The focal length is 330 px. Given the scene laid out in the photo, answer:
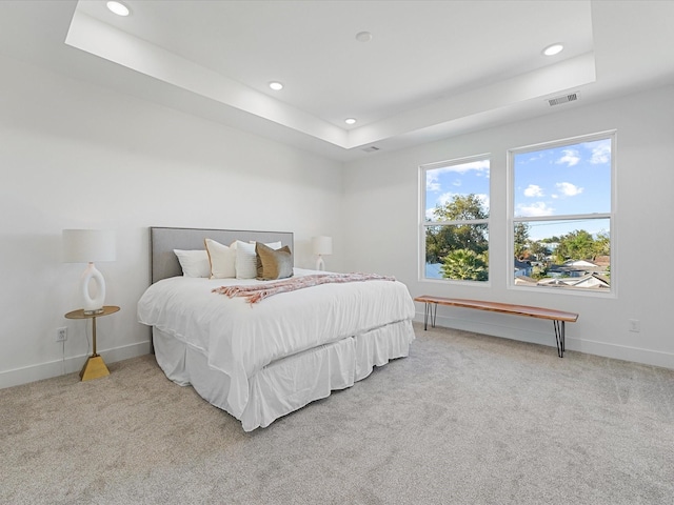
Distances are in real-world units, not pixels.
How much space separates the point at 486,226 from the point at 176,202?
12.4ft

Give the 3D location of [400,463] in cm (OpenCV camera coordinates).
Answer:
(33, 109, 167)

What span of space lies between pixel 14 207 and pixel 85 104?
1082 millimetres

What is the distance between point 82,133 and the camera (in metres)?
2.93

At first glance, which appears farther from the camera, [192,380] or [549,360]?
[549,360]

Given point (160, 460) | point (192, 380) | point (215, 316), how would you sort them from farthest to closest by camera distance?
1. point (192, 380)
2. point (215, 316)
3. point (160, 460)

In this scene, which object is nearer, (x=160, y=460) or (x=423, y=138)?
(x=160, y=460)

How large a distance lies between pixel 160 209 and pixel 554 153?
4427 mm

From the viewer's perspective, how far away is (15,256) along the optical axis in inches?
103

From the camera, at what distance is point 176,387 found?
8.34 ft

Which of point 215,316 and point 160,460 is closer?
point 160,460

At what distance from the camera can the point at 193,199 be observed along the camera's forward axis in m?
3.70

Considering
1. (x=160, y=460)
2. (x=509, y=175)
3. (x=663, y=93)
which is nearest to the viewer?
(x=160, y=460)

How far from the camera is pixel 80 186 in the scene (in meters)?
2.92

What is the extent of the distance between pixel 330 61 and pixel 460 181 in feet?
7.93

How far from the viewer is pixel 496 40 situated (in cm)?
275

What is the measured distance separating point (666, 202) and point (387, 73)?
2.89m

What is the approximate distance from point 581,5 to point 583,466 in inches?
117

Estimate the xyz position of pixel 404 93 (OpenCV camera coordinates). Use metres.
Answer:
(0.77, -1.82, 3.71)

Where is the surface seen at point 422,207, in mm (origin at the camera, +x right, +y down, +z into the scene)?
(1275, -665, 4836)

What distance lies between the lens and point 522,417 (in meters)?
2.12

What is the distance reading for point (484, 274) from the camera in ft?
13.9

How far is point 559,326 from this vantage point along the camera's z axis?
3.50 meters
